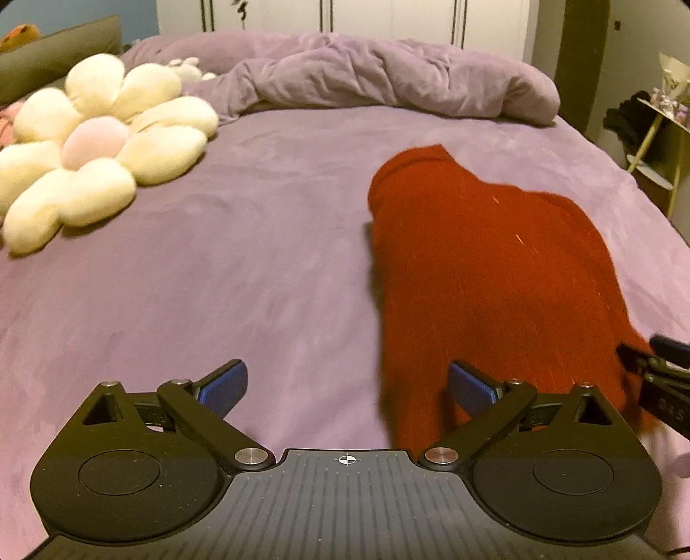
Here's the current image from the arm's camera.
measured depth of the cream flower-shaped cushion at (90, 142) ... 18 inches
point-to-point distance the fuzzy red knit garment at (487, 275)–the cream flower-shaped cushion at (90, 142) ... 28 inches
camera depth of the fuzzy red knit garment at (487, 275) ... 7 inches
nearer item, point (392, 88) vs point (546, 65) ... point (392, 88)
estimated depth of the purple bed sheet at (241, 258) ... 13 inches
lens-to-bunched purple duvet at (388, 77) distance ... 27 inches
